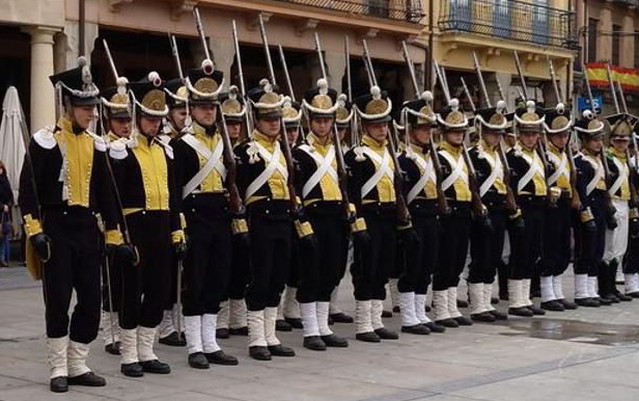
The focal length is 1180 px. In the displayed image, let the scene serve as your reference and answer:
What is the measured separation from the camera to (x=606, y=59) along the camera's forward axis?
1502 inches

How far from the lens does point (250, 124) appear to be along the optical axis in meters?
11.0

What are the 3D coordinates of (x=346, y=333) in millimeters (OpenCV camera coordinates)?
(253, 1255, 11249)

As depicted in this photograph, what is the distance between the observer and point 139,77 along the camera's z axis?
2167 centimetres

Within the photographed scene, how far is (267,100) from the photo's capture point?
9.98 meters

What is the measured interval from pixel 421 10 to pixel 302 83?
134 inches

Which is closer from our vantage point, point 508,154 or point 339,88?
point 508,154

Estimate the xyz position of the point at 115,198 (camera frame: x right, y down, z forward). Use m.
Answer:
(-1.47, -0.01, 8.46)

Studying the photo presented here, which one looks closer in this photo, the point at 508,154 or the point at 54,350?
the point at 54,350

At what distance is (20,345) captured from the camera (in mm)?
10022

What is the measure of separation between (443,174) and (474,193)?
0.43 m

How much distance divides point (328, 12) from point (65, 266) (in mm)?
14985

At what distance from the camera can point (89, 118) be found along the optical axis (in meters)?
8.30

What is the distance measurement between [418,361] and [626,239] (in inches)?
223

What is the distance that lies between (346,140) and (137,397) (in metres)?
9.39

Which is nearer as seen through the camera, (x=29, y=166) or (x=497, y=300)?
(x=29, y=166)

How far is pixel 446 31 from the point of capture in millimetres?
26074

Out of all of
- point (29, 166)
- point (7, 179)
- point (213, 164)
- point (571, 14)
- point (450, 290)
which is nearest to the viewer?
point (29, 166)

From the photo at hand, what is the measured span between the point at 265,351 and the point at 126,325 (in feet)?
4.11

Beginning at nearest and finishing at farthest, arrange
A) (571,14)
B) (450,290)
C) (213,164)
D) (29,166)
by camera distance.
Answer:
1. (29,166)
2. (213,164)
3. (450,290)
4. (571,14)

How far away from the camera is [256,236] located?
9.75 meters

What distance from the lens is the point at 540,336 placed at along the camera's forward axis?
1128cm

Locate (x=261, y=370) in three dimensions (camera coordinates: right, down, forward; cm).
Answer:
(-44, 130, 907)
